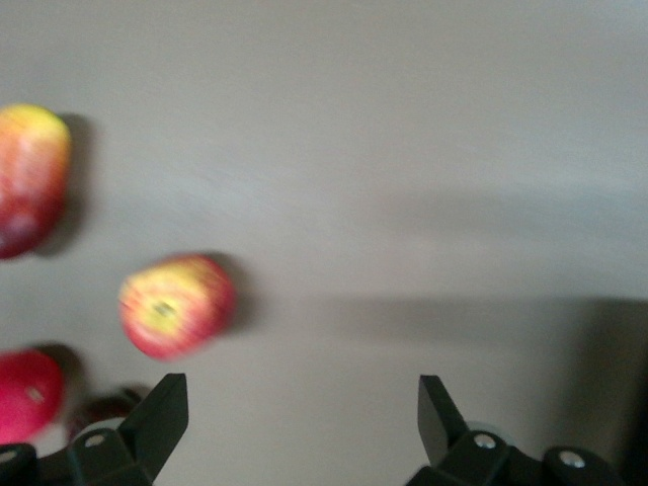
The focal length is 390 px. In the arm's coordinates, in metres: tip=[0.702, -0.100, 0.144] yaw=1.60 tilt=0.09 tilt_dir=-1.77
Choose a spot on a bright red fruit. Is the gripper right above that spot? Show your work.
Bright red fruit: at (26, 395)
Going straight down, the gripper lands at: (330, 313)
Offset right in the picture ≈ -0.223 m
Offset up in the picture ≈ -0.051 m
Picture right, in the arm's axes = (cos(yaw), sin(yaw)) = (cos(1.60), sin(1.60)) = (-0.029, 1.000)
Picture up, in the arm's axes = (-sin(yaw), cos(yaw)) = (-1.000, -0.029)
Move = offset right × picture right + offset up × picture up = -0.223 × (-0.029, 1.000) + (-0.051) × (-1.000, -0.029) = (0.057, -0.222) m
Target = tip + move = (0.702, -0.100) + (0.057, -0.222) = (0.759, -0.322) m
Length of the move = √(0.057² + (-0.222)²) = 0.229 m
Lined up (within 0.02 m)? 0.229 ≥ 0.02, so no
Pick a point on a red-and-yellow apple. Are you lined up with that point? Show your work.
Red-and-yellow apple: at (174, 307)
Going straight down, the gripper lands at: (330, 313)
Offset right in the picture ≈ -0.095 m
Offset up in the picture ≈ 0.020 m
Picture right, in the arm's axes = (cos(yaw), sin(yaw)) = (cos(1.60), sin(1.60)) = (-0.029, 1.000)
Picture up, in the arm's axes = (-sin(yaw), cos(yaw)) = (-1.000, -0.029)
Move = offset right × picture right + offset up × picture up = -0.095 × (-0.029, 1.000) + 0.020 × (-1.000, -0.029) = (-0.017, -0.096) m
Target = tip + move = (0.702, -0.100) + (-0.017, -0.096) = (0.685, -0.196) m
Length of the move = √((-0.017)² + (-0.096)²) = 0.097 m
Lined up (within 0.02 m)? 0.097 ≥ 0.02, so no
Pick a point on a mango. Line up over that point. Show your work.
Mango: at (30, 176)
Going straight down, the gripper lands at: (330, 313)
Offset right in the picture ≈ -0.207 m
Offset up in the picture ≈ 0.109 m
Picture right, in the arm's axes = (cos(yaw), sin(yaw)) = (cos(1.60), sin(1.60)) = (-0.029, 1.000)
Picture up, in the arm's axes = (-sin(yaw), cos(yaw)) = (-1.000, -0.029)
Move = offset right × picture right + offset up × picture up = -0.207 × (-0.029, 1.000) + 0.109 × (-1.000, -0.029) = (-0.103, -0.210) m
Target = tip + move = (0.702, -0.100) + (-0.103, -0.210) = (0.599, -0.310) m
Length of the move = √((-0.103)² + (-0.210)²) = 0.234 m
Lined up before moving (within 0.02 m)? 0.234 ≥ 0.02, so no
